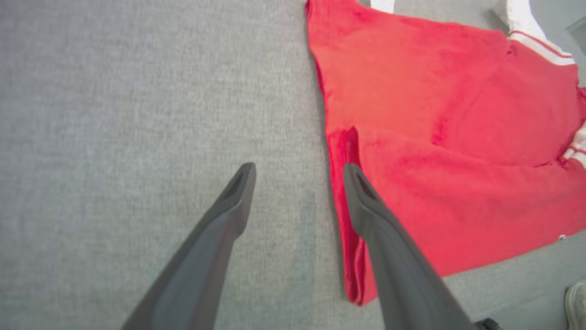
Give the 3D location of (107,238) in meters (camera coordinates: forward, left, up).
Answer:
(0.110, 0.094, -0.042)

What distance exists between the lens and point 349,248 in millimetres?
139

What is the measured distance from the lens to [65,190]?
0.108m

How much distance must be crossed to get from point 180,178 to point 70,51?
0.324 ft

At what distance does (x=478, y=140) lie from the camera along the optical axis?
201mm

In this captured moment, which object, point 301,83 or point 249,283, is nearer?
point 249,283

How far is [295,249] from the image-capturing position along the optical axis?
13.6 centimetres

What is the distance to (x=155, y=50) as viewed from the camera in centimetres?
13.6

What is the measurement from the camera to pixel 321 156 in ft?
0.495

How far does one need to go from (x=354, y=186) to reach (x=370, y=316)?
11.2cm

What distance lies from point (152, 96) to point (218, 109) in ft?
0.125

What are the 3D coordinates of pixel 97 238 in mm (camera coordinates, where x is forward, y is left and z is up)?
(109, 99, -41)

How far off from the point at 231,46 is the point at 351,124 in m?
0.099

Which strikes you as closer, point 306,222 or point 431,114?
point 306,222

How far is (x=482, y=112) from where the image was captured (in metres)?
0.211

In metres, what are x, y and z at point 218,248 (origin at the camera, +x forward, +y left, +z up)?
(0.067, 0.023, -0.028)

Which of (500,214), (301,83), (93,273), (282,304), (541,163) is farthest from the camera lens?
(541,163)

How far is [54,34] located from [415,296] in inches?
8.41

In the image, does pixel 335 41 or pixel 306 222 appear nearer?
pixel 306 222

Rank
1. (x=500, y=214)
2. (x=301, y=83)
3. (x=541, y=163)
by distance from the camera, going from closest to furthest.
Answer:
(x=301, y=83)
(x=500, y=214)
(x=541, y=163)

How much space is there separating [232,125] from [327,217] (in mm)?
84

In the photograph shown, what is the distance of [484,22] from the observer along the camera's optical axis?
0.876ft

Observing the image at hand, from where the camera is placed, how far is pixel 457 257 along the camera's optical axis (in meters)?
0.165
